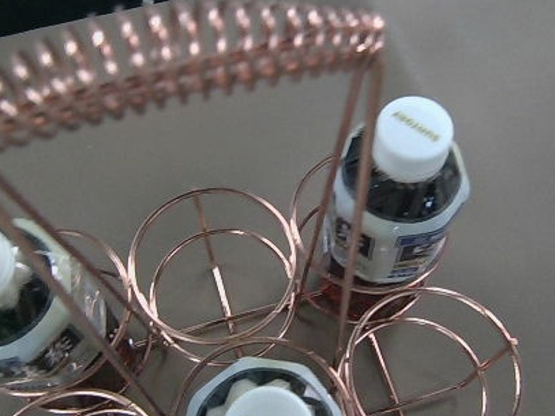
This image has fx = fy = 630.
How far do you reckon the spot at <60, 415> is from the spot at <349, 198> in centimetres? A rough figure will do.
Straight line: 25 cm.
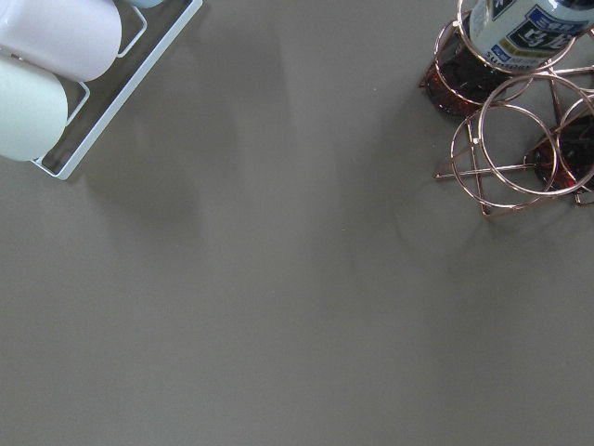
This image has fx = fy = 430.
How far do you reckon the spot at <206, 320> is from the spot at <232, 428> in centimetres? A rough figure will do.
Straight line: 10 cm.
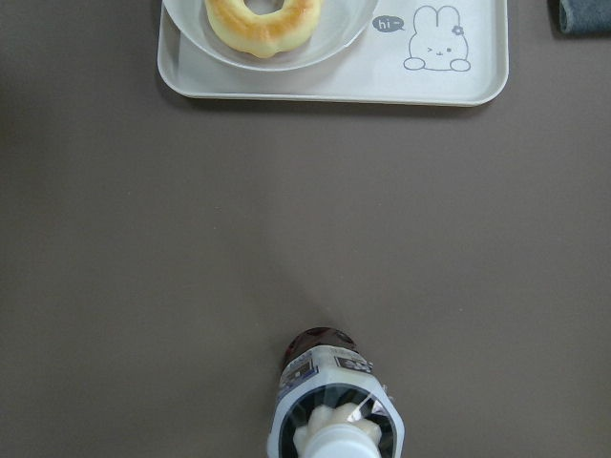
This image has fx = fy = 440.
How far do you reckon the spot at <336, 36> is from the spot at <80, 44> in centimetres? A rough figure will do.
Straight line: 23 cm.
